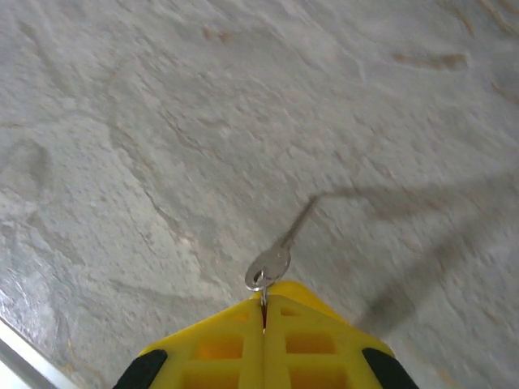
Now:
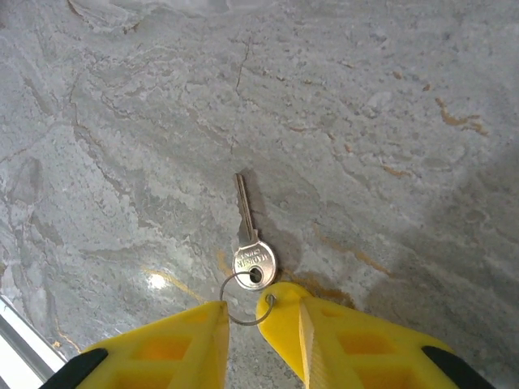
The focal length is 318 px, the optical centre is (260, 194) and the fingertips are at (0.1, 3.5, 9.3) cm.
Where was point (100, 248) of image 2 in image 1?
[143, 286]
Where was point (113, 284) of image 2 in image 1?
[157, 327]
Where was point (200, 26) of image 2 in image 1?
[320, 83]
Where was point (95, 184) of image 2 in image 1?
[140, 212]
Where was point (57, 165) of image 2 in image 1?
[79, 168]
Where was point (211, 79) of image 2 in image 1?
[323, 154]
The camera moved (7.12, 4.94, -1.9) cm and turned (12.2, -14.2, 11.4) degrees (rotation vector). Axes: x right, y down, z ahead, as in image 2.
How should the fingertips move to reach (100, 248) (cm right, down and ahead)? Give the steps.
Match in image 1: (143, 286)
Lens distortion: small
Without the rotation = (143, 286) rotated by (-12.2, 14.2, -11.4) degrees = (247, 373)
Parallax in x = 247 − 100 = 147 px
Pixels from centre = 247 − 260 = -13 px
Depth = (focal length × move right − pixels from centre × move ahead) ÷ parallax = (318 × 7.12 − (-13) × (-1.9)) ÷ 147 = (2264.16 − 24.7) ÷ 147 = 2239.46 ÷ 147 = 15.2 cm
Right of the camera = (x − centre x) × depth ÷ focal length = (100 − 260) × 15.2 ÷ 318 = -7.6 cm
Down from the camera = (y − centre y) × depth ÷ focal length = (248 − 194) × 15.2 ÷ 318 = 2.6 cm
Offset = (right, down, depth) − fingertips = (-7.6, 2.6, 15.2) − (0.1, 3.5, 9.3) = (-7.7, -0.9, 5.9) cm
If I closed now, would that point be between the fingertips? no
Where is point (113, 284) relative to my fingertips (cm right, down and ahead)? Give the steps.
Match in image 1: (157, 327)
Lens distortion: small
Without the rotation = (157, 327) rotated by (-12.2, 14.2, -11.4) degrees = (269, 420)
Parallax in x = 269 − 113 = 156 px
Pixels from centre = 269 − 260 = 9 px
Depth = (focal length × move right − pixels from centre × move ahead) ÷ parallax = (318 × 7.12 − 9 × (-1.9)) ÷ 156 = (2264.16 − (-17.1)) ÷ 156 = 2281.26 ÷ 156 = 14.6 cm
Right of the camera = (x − centre x) × depth ÷ focal length = (113 − 260) × 14.6 ÷ 318 = -6.7 cm
Down from the camera = (y − centre y) × depth ÷ focal length = (284 − 194) × 14.6 ÷ 318 = 4.1 cm
Offset = (right, down, depth) − fingertips = (-6.7, 4.1, 14.6) − (0.1, 3.5, 9.3) = (-6.8, 0.6, 5.3) cm
If I closed now, would that point be between the fingertips? no
